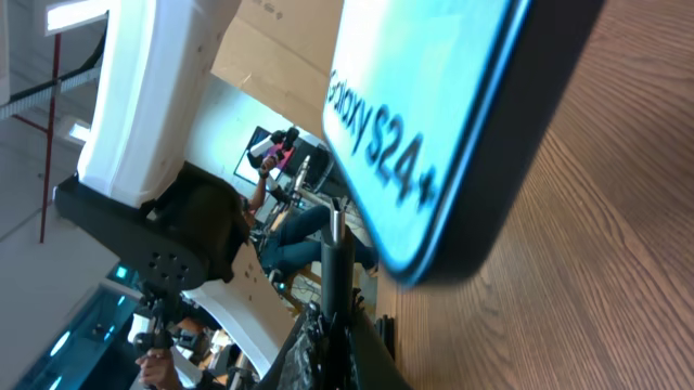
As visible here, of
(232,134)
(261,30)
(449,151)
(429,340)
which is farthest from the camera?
(232,134)

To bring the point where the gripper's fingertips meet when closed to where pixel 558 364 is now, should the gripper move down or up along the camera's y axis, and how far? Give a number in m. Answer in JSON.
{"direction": "down", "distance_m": 0.117}

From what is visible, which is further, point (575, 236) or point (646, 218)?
point (575, 236)

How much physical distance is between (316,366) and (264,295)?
325 mm

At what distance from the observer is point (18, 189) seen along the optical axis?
3.69 meters

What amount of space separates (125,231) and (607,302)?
40.1cm

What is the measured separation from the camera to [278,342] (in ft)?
1.23

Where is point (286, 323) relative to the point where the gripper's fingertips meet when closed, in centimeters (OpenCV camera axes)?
(-6.4, 11.2, 30.2)

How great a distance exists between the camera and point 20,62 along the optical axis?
2.82 metres

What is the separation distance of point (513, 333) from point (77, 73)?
4.14m

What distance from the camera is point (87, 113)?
3800mm

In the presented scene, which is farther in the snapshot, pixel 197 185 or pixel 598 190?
pixel 598 190

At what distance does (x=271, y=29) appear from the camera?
74.1 centimetres

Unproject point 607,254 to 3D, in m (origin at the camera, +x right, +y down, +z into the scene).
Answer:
(0.243, 0.056, 0.320)

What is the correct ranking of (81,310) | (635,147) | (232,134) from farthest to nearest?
1. (81,310)
2. (232,134)
3. (635,147)

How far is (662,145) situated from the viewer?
0.33 m

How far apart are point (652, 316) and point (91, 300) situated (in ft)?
18.84

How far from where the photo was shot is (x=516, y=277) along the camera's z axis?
1.302ft

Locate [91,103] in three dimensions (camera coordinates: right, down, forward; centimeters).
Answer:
(-273.1, -97.4, 377.4)

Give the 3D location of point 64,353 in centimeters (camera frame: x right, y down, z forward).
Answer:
(-344.6, 198.3, 430.0)

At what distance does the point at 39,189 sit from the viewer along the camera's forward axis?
12.903 feet

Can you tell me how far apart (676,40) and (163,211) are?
0.55 m

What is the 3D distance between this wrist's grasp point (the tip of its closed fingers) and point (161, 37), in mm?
198

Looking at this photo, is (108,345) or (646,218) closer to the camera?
(646,218)

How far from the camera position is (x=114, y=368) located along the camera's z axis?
173.67 inches

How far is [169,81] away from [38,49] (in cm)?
380.4

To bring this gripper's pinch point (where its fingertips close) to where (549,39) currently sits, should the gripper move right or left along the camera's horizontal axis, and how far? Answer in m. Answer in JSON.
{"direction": "right", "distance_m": 0.019}
